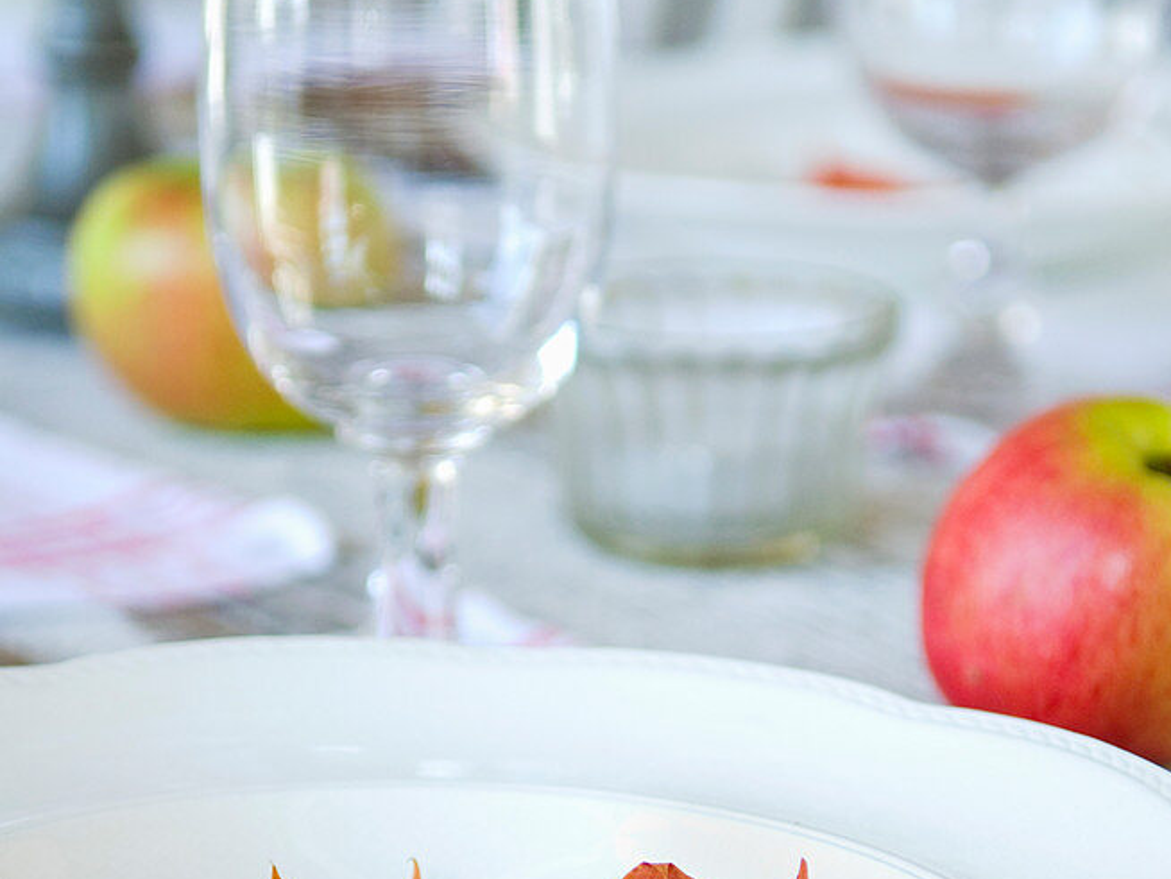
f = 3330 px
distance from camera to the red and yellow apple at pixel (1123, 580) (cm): 60.2
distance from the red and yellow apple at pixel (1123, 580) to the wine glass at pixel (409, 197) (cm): 14.9
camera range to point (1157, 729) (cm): 60.9
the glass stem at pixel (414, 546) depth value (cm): 63.0
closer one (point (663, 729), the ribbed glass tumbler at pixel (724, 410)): point (663, 729)
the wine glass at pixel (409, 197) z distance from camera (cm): 61.5
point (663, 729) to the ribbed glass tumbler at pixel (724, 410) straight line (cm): 17.2
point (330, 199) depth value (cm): 60.4
